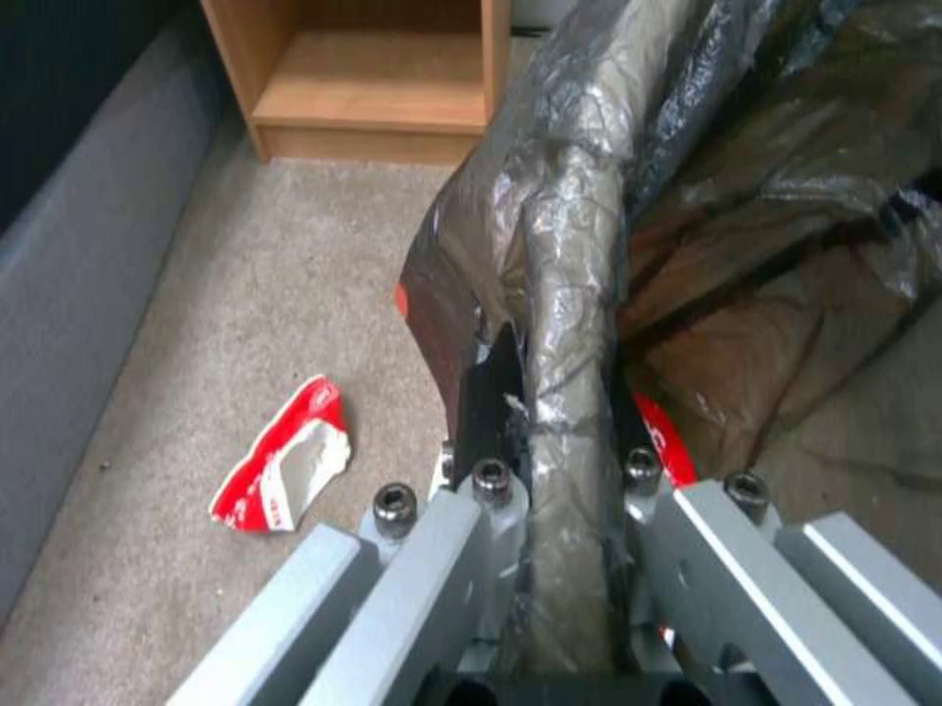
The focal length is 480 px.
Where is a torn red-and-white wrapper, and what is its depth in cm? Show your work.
Location: (299, 452)
Edge pixels: (257, 438), (321, 490)
Size in pixels = √((321 - 257)² + (490 - 438)²) = 82 px
Real size ≈ 8.8 cm
Distance from the camera = focal length · real size / size in pixels = 480 · 8.8 / 82 = 51.5 cm
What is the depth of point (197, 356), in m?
0.634
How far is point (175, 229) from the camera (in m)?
0.730
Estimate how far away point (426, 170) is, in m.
0.774
